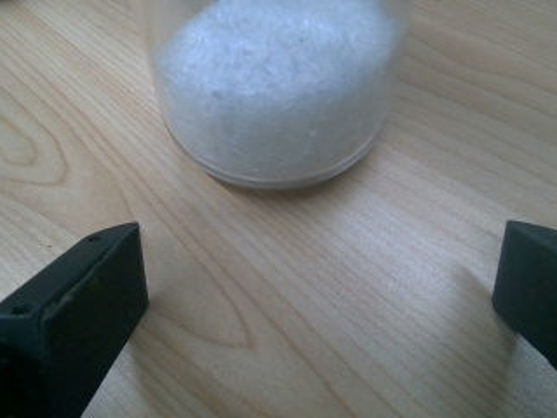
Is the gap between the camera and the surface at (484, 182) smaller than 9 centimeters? No.
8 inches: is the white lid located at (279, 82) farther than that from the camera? No.
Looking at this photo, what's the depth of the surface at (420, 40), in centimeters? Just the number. 17.5
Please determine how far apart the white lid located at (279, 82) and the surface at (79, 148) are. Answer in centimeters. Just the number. 9.0
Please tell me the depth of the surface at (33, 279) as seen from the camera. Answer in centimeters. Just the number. 6.6
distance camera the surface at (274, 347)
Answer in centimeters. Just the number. 11.0
